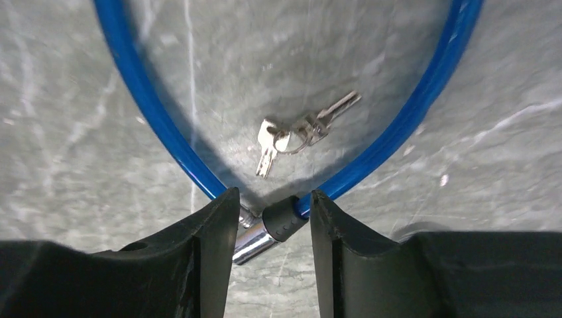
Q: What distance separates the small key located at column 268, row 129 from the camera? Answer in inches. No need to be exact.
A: 7
